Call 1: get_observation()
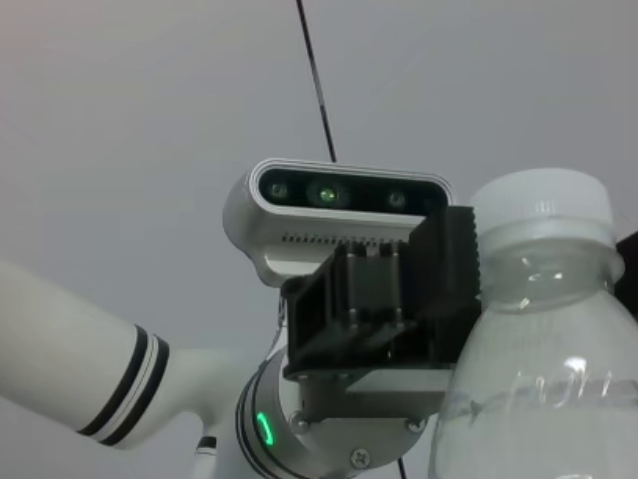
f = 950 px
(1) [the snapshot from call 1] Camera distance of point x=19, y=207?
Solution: It's roughly 722mm from the lens.
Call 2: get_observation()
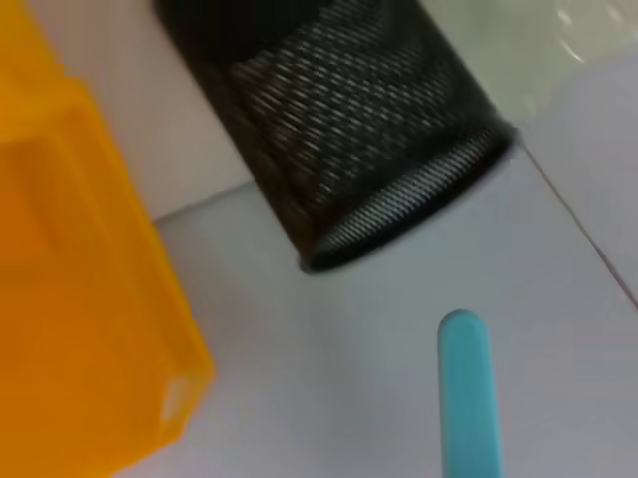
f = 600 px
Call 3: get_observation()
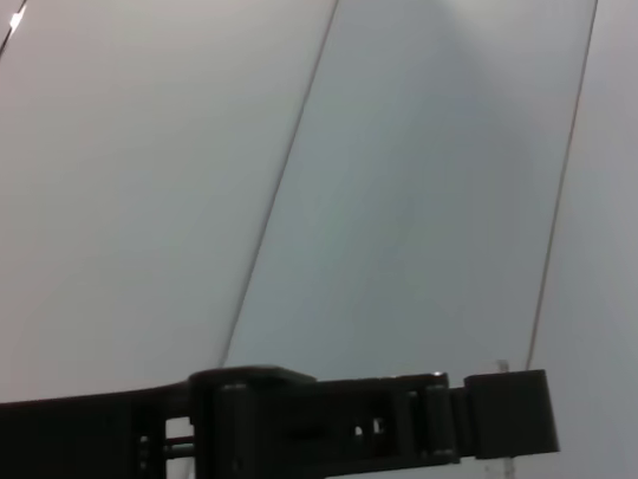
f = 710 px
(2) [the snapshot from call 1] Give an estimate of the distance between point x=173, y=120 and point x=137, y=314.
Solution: About 152mm.
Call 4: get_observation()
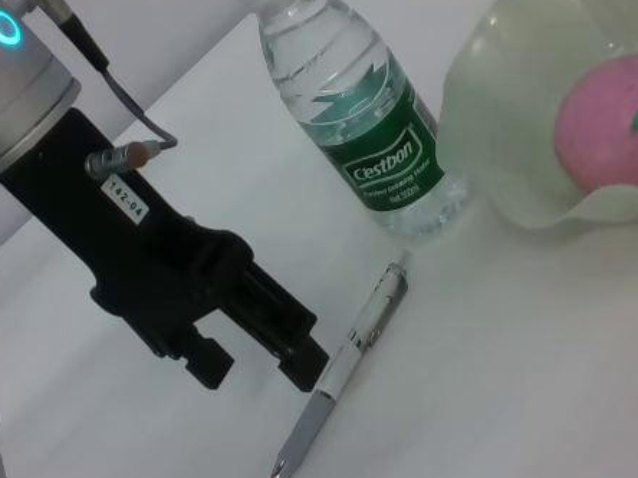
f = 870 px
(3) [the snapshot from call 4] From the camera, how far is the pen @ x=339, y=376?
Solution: It's about 442mm away.
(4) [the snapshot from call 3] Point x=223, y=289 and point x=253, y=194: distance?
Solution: Close to 130mm.
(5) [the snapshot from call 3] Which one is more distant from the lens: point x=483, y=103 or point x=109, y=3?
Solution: It's point x=109, y=3.
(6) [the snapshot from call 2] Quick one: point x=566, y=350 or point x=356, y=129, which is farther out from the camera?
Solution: Point x=566, y=350, it's more distant.
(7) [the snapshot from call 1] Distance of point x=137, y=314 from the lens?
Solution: 741mm, roughly.
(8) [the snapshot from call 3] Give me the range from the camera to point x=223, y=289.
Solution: I'd say 868mm.
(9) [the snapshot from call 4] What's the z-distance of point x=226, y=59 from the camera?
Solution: Depth: 812mm.
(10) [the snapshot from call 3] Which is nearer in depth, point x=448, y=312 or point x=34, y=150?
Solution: Point x=448, y=312 is nearer the lens.
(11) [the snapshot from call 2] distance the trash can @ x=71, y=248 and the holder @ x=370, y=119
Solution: It's about 224mm.
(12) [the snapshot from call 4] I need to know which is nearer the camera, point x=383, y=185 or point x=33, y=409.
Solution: The closer one is point x=383, y=185.
